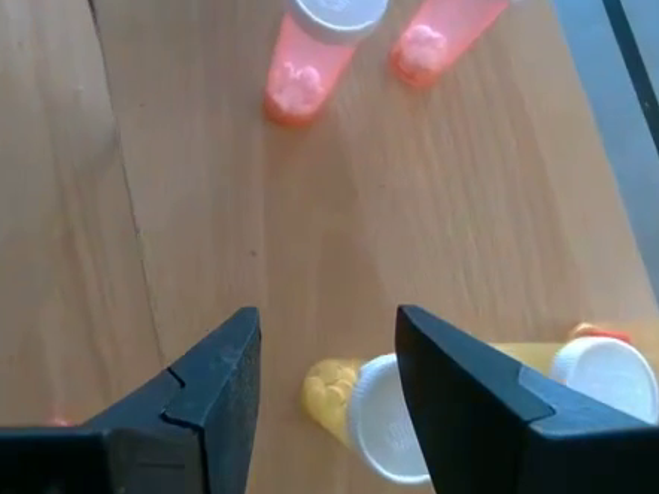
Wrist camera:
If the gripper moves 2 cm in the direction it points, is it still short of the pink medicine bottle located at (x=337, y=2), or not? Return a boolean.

True

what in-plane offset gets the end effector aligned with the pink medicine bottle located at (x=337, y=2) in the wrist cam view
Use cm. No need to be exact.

0 right, 7 up

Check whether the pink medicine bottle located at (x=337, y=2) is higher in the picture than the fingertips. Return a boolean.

True

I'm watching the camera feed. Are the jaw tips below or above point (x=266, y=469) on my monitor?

Above

